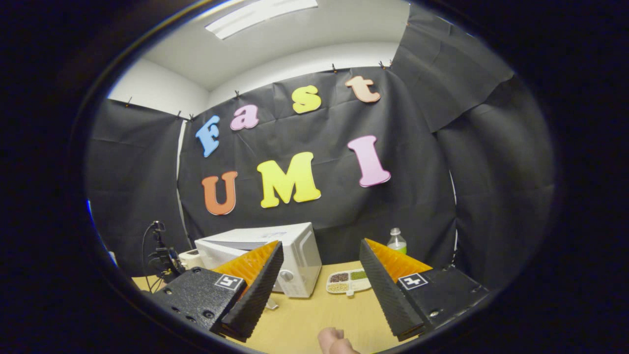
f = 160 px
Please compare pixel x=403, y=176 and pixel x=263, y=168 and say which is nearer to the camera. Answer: pixel x=403, y=176
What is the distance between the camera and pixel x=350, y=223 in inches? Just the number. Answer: 30.2
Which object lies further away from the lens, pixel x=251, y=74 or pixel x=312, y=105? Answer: pixel x=251, y=74
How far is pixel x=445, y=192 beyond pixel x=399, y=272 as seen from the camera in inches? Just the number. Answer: 22.1
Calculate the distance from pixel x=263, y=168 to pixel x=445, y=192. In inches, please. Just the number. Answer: 41.9
